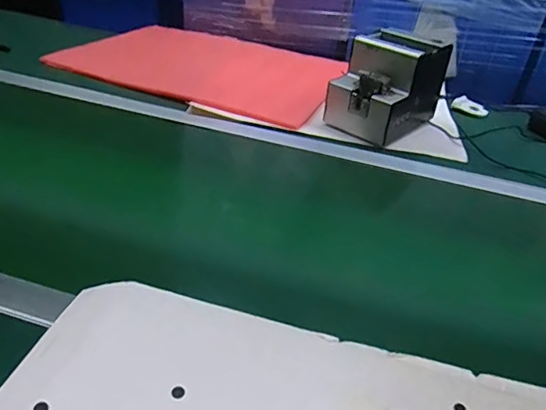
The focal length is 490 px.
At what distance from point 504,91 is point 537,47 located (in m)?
0.111

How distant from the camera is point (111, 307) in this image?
45.1 centimetres

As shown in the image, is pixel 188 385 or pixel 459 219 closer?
pixel 188 385

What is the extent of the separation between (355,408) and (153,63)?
89.5cm

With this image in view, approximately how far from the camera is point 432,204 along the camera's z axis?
1201mm

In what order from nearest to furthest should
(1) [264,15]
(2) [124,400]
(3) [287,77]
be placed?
(2) [124,400] < (3) [287,77] < (1) [264,15]

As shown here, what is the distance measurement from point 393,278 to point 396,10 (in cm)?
63.7

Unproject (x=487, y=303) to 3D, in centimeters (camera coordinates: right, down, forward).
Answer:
(50.2, 23.1, 114.5)

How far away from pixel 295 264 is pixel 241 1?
2.166 feet

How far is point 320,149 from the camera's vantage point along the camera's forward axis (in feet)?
2.609

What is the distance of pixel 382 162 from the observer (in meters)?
0.789

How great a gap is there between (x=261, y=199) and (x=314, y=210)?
0.136 metres

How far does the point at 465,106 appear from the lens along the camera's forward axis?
3.289ft

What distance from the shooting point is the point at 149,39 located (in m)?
1.176

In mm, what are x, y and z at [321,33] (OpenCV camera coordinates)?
(116, -406, 1159)

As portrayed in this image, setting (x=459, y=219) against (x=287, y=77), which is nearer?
(x=287, y=77)

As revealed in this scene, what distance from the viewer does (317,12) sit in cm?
114.2

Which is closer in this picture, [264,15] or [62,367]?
[62,367]

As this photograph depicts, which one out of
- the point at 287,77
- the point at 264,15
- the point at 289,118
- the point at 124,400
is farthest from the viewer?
the point at 264,15

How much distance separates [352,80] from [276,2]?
451 millimetres

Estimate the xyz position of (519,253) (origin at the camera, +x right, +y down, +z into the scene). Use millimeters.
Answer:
(562, 110, 1116)

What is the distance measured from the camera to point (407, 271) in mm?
1231

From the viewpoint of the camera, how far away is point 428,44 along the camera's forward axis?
0.827 metres
